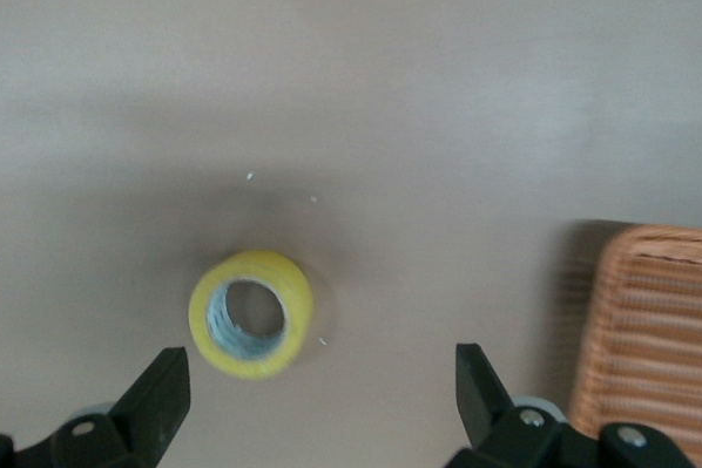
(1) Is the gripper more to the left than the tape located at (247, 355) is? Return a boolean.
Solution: false
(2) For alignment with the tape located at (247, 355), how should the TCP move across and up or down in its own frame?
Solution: left by 86 millimetres and down by 127 millimetres
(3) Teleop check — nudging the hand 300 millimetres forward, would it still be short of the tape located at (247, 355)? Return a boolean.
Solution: false
